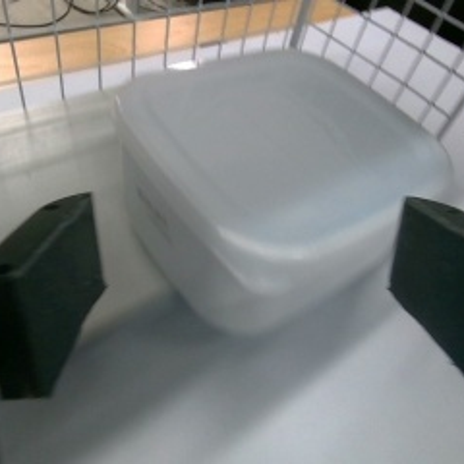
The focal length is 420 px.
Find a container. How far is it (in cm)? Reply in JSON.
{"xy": [260, 242], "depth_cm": 13.5}
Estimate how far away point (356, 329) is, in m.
0.214
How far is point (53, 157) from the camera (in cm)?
23.5
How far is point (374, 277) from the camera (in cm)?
23.9
